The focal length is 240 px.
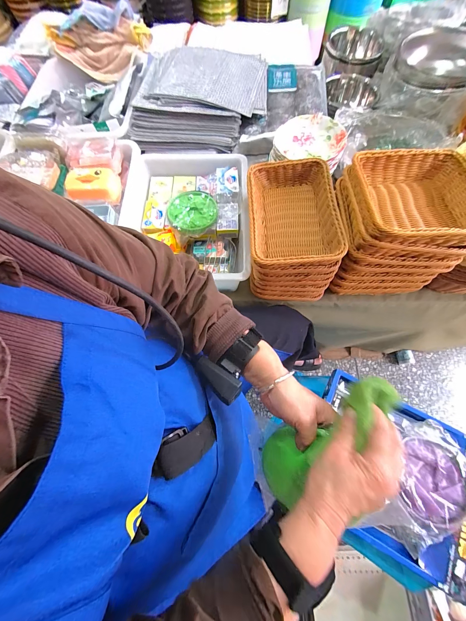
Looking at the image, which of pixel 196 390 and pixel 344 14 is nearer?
pixel 196 390

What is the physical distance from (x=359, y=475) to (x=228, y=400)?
15.5cm

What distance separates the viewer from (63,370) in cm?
14.8

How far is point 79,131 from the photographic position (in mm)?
722

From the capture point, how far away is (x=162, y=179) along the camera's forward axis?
740 millimetres

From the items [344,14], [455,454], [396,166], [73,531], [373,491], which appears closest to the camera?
[73,531]

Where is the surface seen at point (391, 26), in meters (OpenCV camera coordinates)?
(0.563, -1.010, 0.869)

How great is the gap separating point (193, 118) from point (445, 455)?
1.017 metres

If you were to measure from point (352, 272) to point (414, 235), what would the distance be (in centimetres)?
13.7

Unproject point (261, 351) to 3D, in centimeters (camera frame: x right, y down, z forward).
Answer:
(3.8, 5.5, 32.3)

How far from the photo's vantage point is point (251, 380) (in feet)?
1.089

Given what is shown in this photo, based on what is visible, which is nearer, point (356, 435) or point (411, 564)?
point (356, 435)

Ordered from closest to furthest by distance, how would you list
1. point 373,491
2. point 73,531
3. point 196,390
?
point 73,531 → point 373,491 → point 196,390

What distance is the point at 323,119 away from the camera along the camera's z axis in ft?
2.167

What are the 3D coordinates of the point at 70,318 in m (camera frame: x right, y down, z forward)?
(-0.112, 0.006, 0.168)

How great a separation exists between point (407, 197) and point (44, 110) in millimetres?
1010

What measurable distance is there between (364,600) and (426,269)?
881 mm

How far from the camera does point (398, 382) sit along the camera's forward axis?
1.035 m

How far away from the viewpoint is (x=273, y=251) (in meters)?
0.536

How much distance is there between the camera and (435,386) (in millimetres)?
1031

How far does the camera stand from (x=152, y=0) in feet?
4.576

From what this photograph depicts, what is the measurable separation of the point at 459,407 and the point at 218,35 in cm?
179.8

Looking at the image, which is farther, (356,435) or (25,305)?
(356,435)
